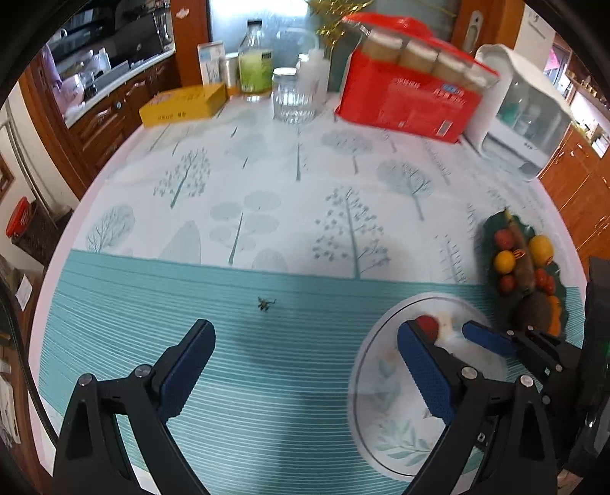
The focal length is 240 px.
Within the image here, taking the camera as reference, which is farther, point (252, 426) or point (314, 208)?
point (314, 208)

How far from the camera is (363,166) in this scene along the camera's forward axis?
12.49 inches

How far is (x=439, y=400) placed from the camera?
63 millimetres

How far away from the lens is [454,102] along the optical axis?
29.8 centimetres

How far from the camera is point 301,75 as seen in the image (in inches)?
14.33

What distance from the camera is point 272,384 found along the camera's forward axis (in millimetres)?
174

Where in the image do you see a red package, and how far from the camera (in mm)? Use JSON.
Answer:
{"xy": [408, 99], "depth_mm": 315}

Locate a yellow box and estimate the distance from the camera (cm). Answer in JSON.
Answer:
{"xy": [183, 105], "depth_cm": 34.9}

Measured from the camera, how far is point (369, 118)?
0.37 meters

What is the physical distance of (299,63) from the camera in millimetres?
351

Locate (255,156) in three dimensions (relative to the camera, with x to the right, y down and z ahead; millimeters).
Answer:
(-70, -148, 314)

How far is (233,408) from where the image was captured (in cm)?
16.1

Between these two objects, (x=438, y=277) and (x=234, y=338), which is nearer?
(x=234, y=338)

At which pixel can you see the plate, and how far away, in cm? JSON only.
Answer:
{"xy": [385, 381], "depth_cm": 17.9}

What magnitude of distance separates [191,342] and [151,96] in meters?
1.86

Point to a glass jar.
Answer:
[292,97]

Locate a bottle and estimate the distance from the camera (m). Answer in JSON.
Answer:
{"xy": [256, 61], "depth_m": 0.340}

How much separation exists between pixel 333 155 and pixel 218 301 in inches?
10.21

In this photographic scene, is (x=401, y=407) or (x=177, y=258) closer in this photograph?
(x=401, y=407)

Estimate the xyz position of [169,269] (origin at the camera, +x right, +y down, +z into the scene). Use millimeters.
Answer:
(-141, 12, 219)

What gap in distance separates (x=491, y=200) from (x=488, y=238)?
5.90 inches

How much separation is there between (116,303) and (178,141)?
0.29 metres

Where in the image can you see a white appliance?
(522,114)
